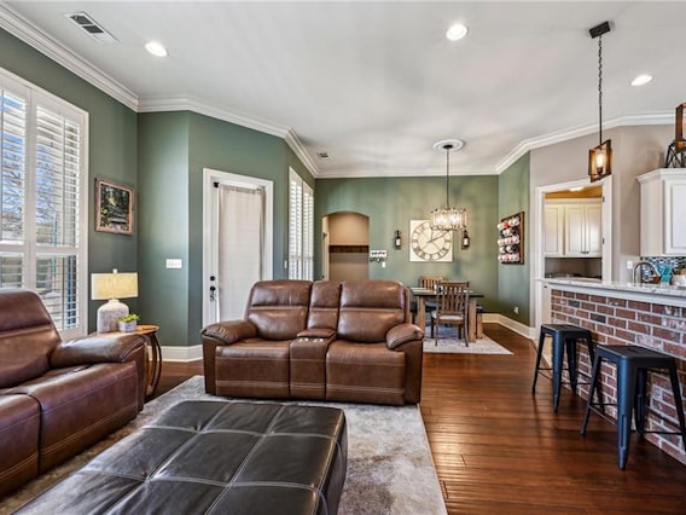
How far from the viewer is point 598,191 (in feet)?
19.4

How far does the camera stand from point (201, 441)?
139 centimetres

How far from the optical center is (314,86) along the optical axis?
141 inches

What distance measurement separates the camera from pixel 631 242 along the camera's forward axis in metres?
4.10

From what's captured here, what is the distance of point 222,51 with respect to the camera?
3.02 metres

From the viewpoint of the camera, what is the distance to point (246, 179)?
174 inches

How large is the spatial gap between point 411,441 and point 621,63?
12.9 ft

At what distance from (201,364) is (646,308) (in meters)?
4.26

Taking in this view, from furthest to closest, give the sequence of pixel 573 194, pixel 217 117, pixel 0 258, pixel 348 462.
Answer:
pixel 573 194 → pixel 217 117 → pixel 0 258 → pixel 348 462

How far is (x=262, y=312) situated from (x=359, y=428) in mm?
1538

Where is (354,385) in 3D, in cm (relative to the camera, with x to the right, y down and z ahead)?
(10, 106, 267)

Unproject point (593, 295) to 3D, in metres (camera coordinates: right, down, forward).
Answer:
(2.20, 0.33, 2.72)

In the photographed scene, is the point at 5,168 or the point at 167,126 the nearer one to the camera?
the point at 5,168

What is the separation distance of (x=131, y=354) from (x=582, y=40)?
4439mm

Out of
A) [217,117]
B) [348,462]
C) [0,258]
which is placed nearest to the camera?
[348,462]

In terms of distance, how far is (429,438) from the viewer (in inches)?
87.1

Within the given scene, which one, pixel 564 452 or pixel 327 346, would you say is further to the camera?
pixel 327 346

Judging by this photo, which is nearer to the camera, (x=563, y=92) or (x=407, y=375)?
(x=407, y=375)

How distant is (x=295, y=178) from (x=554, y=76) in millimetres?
3751

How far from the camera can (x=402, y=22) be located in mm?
2571

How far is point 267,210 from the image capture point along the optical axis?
4.59 m

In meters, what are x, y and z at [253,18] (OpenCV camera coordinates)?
(-0.71, -1.90, 2.59)

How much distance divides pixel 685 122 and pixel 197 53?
3899mm
